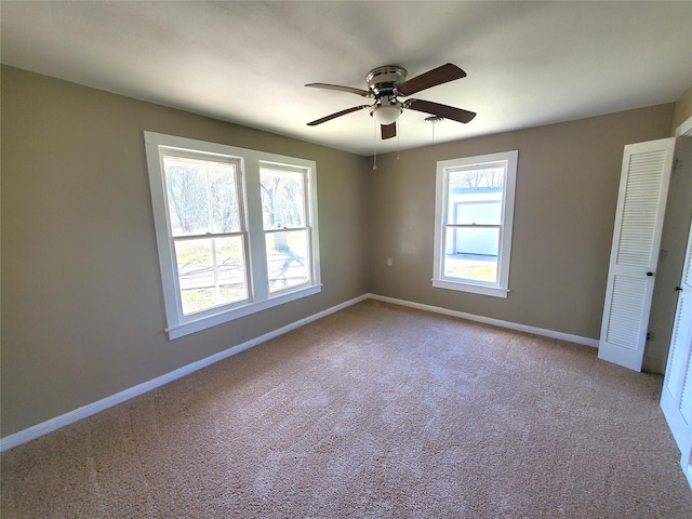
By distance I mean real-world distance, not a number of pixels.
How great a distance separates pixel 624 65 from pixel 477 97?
34.4 inches

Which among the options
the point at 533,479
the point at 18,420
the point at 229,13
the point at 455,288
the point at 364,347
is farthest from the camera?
the point at 455,288

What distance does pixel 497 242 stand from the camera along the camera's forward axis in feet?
11.4

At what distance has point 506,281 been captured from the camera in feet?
11.2

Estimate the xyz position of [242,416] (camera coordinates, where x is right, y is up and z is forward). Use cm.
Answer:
(-78, -119, 204)

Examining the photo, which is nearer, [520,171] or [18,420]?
[18,420]

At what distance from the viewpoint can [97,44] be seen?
1.49 meters

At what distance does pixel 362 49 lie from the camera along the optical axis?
156 centimetres

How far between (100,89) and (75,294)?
5.00 ft

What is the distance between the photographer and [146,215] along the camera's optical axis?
2.27m

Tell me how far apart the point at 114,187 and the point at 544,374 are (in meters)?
3.98

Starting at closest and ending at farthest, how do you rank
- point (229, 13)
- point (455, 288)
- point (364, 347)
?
point (229, 13) < point (364, 347) < point (455, 288)

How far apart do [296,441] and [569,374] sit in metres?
2.47

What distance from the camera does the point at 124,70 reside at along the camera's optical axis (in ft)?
5.76

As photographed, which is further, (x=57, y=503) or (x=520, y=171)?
(x=520, y=171)

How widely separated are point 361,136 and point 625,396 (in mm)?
3518

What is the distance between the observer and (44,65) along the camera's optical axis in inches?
66.1

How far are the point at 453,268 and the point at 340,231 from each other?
1763mm

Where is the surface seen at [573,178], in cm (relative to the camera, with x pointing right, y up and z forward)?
(242, 86, 288)

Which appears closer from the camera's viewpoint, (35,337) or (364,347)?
(35,337)

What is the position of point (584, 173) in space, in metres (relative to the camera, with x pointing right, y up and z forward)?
(2.49, 0.90, 2.82)

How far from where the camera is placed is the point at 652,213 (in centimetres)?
234

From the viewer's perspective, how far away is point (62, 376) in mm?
1949
